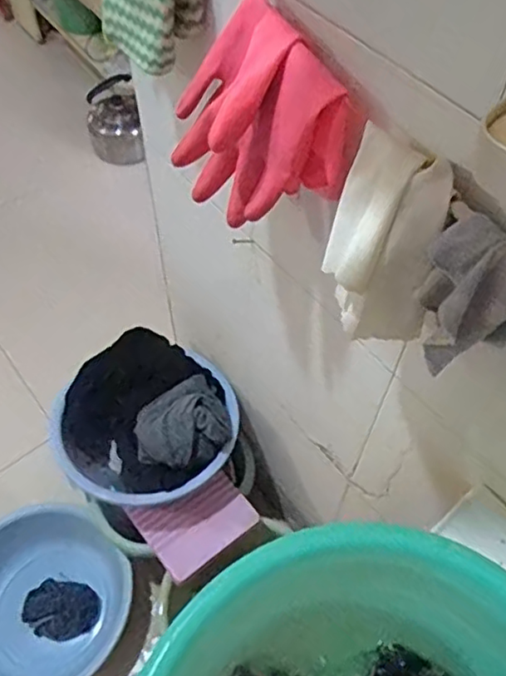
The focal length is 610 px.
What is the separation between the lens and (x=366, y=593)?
514mm

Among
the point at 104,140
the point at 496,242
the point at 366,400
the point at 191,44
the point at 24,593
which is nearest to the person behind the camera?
the point at 496,242

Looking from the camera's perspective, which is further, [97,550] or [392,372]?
[97,550]

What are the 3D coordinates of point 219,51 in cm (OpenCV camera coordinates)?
(-2.8, -24.4, 51.2)

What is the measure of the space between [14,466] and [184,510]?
492 millimetres

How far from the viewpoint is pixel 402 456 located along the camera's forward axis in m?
0.75

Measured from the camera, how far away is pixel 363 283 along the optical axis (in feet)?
1.47

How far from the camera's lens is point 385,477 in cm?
81.7

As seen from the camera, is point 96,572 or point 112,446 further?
point 96,572

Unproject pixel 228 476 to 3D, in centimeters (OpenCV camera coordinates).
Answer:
(-4.4, 25.7, 114.7)

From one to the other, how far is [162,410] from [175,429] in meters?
0.05

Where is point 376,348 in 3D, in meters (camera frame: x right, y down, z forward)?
(0.137, 0.012, 0.668)

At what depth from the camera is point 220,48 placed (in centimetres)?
51.0

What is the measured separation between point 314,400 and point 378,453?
121 millimetres

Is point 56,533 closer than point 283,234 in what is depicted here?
No

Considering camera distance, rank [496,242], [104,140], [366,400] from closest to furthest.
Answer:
[496,242]
[366,400]
[104,140]

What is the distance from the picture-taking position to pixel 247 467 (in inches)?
46.03

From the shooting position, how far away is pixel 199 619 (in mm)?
452

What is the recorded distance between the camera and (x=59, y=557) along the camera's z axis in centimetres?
127.2

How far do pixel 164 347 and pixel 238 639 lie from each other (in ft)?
2.28

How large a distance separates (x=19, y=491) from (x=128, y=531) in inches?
16.08

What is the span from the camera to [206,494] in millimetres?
1129

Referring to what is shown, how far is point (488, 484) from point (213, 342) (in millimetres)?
585
